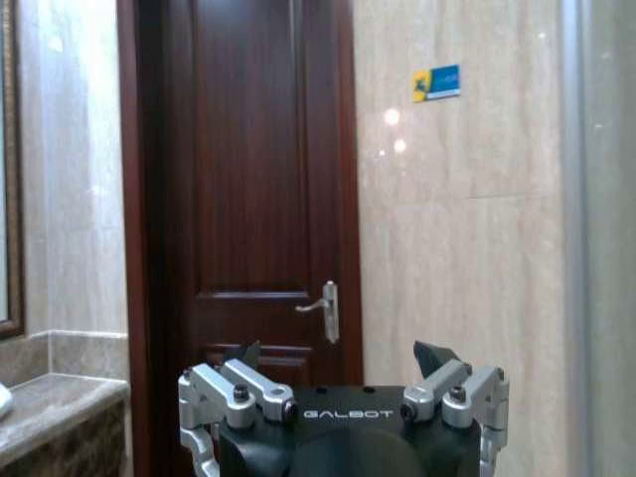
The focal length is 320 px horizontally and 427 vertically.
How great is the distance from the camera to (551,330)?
800mm

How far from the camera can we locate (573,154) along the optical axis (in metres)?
0.765

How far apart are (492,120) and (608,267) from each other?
0.369m

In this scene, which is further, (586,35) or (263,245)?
(263,245)

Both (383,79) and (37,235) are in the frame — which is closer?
(383,79)

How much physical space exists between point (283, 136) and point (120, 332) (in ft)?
2.464

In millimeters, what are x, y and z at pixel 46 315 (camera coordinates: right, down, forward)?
(-999, 198, 1167)

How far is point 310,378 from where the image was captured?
1.045 m

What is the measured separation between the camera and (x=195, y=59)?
3.725ft

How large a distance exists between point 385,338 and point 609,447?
21.02 inches

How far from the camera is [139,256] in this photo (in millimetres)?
1064

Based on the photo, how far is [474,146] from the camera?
2.799ft

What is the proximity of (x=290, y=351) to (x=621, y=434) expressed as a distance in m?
0.855

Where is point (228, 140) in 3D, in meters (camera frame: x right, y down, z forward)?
(-0.317, -0.265, 1.108)

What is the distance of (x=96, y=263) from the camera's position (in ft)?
3.693

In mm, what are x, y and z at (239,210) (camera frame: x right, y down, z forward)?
(-274, -85, 1099)

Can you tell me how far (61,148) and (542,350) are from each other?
1.613 metres

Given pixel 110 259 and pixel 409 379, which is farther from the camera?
pixel 110 259

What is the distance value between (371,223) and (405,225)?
9.6cm

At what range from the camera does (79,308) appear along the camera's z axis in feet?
3.750

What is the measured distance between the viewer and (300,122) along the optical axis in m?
1.048
